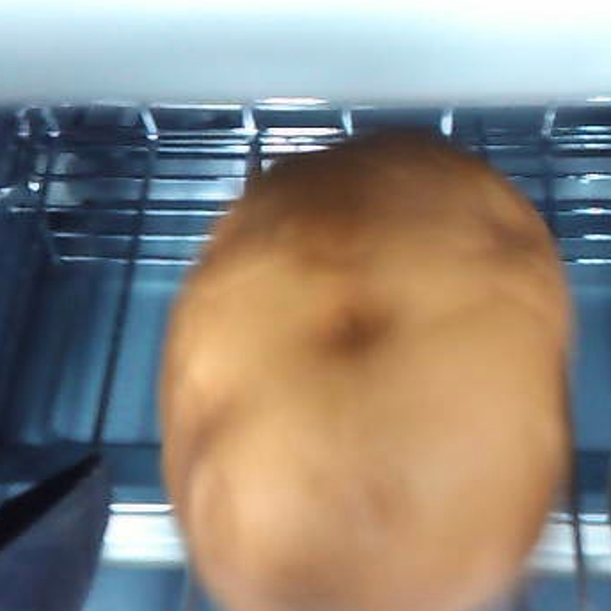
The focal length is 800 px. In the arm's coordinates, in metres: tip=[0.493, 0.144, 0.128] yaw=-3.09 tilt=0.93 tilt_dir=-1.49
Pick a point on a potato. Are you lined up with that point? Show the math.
Potato: at (370, 384)
Where the gripper would land if lowered vertically: (379, 512)
Error right in the picture ≈ -0.001 m
Error up in the picture ≈ 0.007 m
Picture right, in the arm's axes = (cos(yaw), sin(yaw)) = (cos(-3.09), sin(-3.09)) = (-0.999, -0.052)
Picture up, in the arm's axes = (-sin(yaw), cos(yaw)) = (0.052, -0.999)
Move = error right × picture right + error up × picture up = -0.001 × (-0.999, -0.052) + 0.007 × (0.052, -0.999) = (0.001, -0.007) m
Goal = tip + move = (0.493, 0.144) + (0.001, -0.007) = (0.494, 0.137) m
Length of the move = √(0.001² + (-0.007)²) = 0.007 m
Lined up (within 0.02 m)? 0.007 < 0.02, so yes
